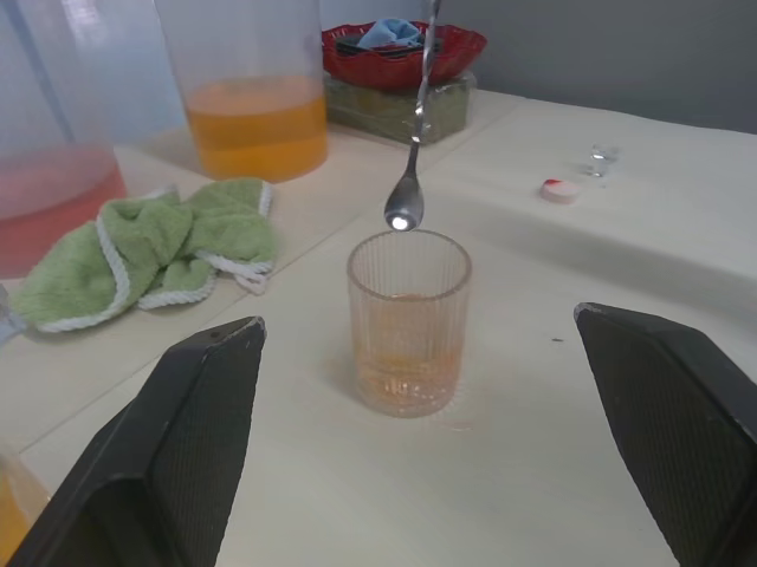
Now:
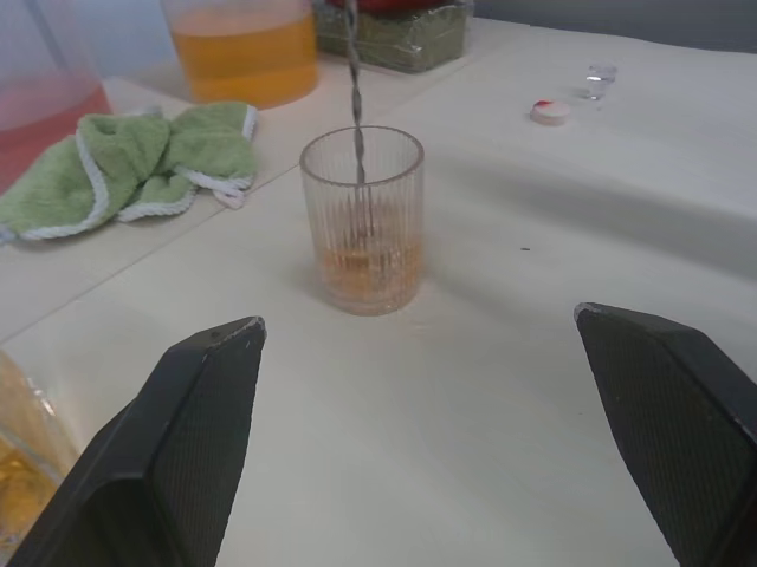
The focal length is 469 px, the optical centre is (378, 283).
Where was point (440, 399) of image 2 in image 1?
[493, 515]
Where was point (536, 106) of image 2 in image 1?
[545, 184]
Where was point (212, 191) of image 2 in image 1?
[233, 276]
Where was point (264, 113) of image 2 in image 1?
[277, 187]
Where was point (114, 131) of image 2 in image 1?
[135, 217]
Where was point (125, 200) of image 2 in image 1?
[146, 287]
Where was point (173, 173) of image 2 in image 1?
[193, 256]
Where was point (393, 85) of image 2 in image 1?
[402, 158]
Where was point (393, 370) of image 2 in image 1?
[440, 481]
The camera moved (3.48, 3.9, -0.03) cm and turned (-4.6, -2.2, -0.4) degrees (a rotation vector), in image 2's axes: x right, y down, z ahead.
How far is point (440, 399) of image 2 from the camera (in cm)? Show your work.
In image 1: (493, 515)
Lens distortion: small
With the camera's turn undone = (493, 515) rotated by (4.6, 2.2, 0.4) degrees = (506, 473)
Shift in y = 473 − 399 = 74 px
Pixels from centre = 473 − 283 = 190 px
Depth = (focal length × move down − pixels from centre × move ahead) ÷ shift = (469 × 3.9 − 190 × (-0.03)) ÷ 74 = (1829.1 − (-5.7)) ÷ 74 = 1834.8 ÷ 74 = 24.8 cm
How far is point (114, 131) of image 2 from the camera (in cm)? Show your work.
In image 1: (135, 217)
Lens distortion: small
With the camera's turn undone = (135, 217) rotated by (4.6, 2.2, 0.4) degrees = (155, 178)
Shift in y = 178 − 131 = 47 px
Pixels from centre = 178 − 283 = -105 px
Depth = (focal length × move down − pixels from centre × move ahead) ÷ shift = (469 × 3.9 − (-105) × (-0.03)) ÷ 47 = (1829.1 − 3.15) ÷ 47 = 1825.95 ÷ 47 = 38.9 cm
